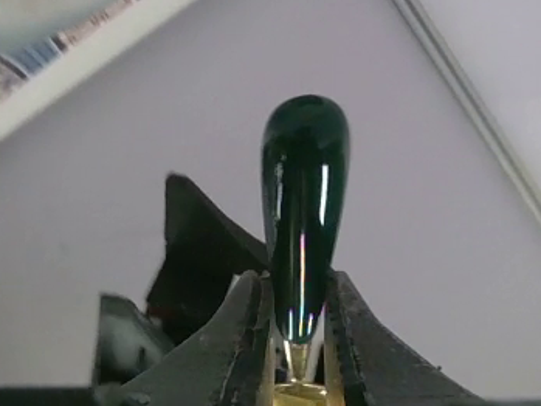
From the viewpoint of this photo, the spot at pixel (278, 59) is 0.948 m away.
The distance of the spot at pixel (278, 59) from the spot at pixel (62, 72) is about 0.354 m.
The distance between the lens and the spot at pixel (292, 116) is 0.102 m.
